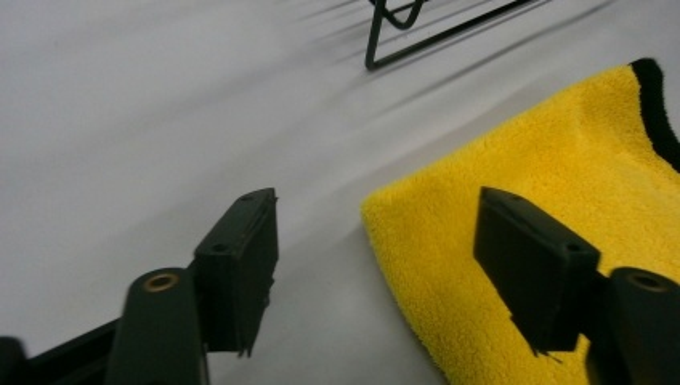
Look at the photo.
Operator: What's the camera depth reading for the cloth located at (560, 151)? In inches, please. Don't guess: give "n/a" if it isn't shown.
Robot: Looking through the camera, the cloth located at (560, 151) is about 6.0 inches away.
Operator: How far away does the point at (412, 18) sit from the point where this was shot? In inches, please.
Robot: The point at (412, 18) lies at roughly 7.8 inches from the camera.
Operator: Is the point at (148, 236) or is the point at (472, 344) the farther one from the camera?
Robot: Checking the point at (148, 236) against the point at (472, 344), the farther from the camera turns out to be the point at (148, 236).
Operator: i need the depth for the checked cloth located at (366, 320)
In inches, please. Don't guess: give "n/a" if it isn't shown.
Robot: n/a
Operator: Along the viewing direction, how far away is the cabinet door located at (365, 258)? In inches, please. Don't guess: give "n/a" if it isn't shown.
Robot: n/a
